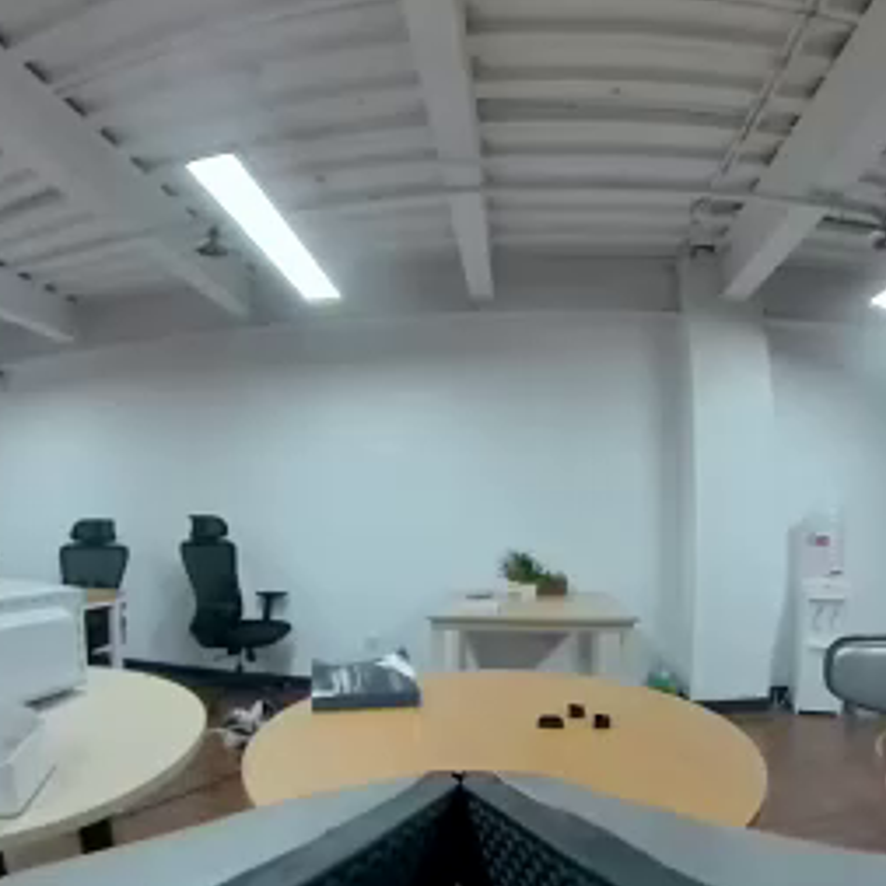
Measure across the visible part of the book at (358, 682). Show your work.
True size ≈ 25.2 cm
Edge pixels: (308, 686), (413, 678)
Apparent size = √((413 - 308)² + (686 - 678)²) = 105 px
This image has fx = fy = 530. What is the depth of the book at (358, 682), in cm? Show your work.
Depth = focal length · true size / apparent size = 530 · 25.2 / 105 = 127.2 cm
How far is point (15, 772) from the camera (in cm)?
58.3
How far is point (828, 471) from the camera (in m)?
3.261
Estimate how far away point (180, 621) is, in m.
3.684
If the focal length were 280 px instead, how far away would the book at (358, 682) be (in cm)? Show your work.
Depth = focal length · true size / apparent size = 280 · 25.2 / 105 = 67.2 cm
